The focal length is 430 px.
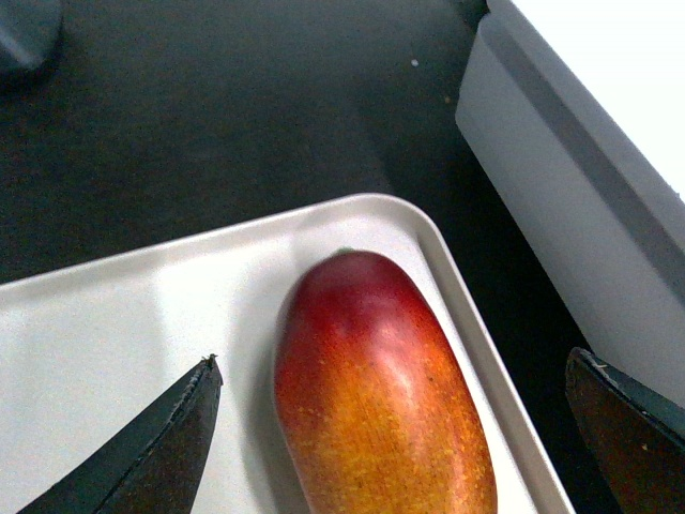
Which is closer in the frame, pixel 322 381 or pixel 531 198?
pixel 322 381

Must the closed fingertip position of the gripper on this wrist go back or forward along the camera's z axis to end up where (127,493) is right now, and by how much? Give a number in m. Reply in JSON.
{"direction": "back", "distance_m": 0.034}

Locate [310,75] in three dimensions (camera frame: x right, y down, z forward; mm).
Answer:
(-25, -119, 266)

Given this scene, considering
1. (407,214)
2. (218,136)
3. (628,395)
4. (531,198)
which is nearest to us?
(628,395)

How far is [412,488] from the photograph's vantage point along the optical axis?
105 millimetres

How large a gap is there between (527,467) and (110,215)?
0.217 metres

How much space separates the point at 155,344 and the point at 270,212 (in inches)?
3.16

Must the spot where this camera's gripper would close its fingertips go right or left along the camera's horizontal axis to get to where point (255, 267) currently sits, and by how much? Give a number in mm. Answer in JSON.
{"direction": "left", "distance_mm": 52}

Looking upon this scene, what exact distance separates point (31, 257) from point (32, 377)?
0.203 feet

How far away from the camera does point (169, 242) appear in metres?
0.196

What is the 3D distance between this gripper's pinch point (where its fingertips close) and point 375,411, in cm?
1.9

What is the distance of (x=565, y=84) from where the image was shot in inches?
5.08

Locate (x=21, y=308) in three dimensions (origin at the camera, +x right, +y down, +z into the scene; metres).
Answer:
(-0.144, 0.018, 0.187)

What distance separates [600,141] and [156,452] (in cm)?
13.2

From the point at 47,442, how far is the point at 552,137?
21.4cm

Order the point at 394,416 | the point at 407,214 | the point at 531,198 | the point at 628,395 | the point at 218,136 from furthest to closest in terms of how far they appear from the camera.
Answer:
the point at 218,136 > the point at 407,214 > the point at 531,198 > the point at 394,416 > the point at 628,395

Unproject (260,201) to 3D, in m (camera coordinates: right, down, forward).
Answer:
(-0.046, -0.033, 0.218)

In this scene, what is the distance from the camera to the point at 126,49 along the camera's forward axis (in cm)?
27.9

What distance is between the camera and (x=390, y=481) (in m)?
0.107

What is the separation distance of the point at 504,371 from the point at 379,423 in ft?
0.235

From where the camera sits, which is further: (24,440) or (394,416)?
(24,440)

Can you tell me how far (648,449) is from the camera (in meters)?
0.076

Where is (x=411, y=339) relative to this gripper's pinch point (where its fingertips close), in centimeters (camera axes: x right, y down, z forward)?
(0.9, -0.1, 2.6)

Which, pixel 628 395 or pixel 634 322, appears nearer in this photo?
pixel 628 395

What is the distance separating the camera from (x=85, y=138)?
243 mm

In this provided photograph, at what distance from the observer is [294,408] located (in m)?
0.119

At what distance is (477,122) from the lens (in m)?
0.184
